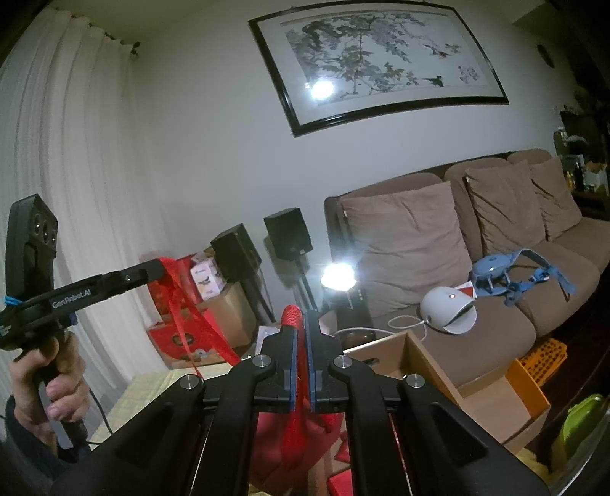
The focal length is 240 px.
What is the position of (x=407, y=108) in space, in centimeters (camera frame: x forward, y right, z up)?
(106.4, 62.9, 84.0)

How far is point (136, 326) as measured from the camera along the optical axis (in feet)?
2.478

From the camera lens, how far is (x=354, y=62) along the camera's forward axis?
1010 mm

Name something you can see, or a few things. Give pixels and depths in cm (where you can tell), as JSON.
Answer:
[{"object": "framed ink painting", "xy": [381, 65], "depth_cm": 100.1}, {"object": "red bag", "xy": [290, 446]}, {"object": "open cardboard box", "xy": [431, 366], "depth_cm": 33.6}, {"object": "red ribbon handle", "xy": [292, 321], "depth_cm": 11.0}]

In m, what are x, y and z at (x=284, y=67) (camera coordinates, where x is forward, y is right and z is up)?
(1.043, -0.080, 1.070)

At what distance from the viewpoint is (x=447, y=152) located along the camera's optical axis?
1.101 m

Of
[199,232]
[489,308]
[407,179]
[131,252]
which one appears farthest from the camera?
[199,232]

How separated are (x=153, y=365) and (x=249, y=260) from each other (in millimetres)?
648

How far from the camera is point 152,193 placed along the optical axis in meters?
1.229

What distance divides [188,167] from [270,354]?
140.3 centimetres

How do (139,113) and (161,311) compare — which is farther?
(139,113)

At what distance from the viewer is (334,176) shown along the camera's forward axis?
1196 mm

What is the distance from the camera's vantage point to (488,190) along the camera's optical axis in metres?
0.867

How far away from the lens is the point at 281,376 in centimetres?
7.4

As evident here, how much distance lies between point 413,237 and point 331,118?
761 mm

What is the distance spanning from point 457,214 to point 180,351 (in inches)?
57.45

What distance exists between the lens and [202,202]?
1.265 m
